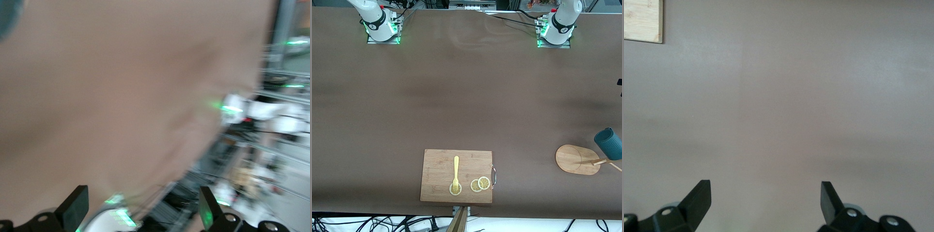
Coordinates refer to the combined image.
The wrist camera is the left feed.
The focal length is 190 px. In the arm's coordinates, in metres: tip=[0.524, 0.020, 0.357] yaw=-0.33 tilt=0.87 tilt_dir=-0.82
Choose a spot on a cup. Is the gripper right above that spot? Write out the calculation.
Cup: pixel (9, 16)
Going straight down, the gripper lands at: (27, 98)
Error right in the picture: about 0.014 m, ignoring height (the point only appears left of the landing spot because of the viewpoint)
Error up in the picture: about 0.150 m
Picture right, in the arm's axes = (cos(yaw), sin(yaw)) = (cos(-0.33), sin(-0.33)) = (0.946, -0.324)
Picture up, in the arm's axes = (-sin(yaw), cos(yaw)) = (0.324, 0.946)
Move = error right * picture right + error up * picture up = 0.014 * (0.946, -0.324) + 0.150 * (0.324, 0.946) = (0.062, 0.137) m
Goal = tip + move = (0.524, 0.020) + (0.062, 0.137) = (0.586, 0.157) m
Length of the move = sqrt(0.062^2 + 0.137^2) = 0.150 m
Lined up (within 0.02 m)? 0.150 >= 0.02, so no
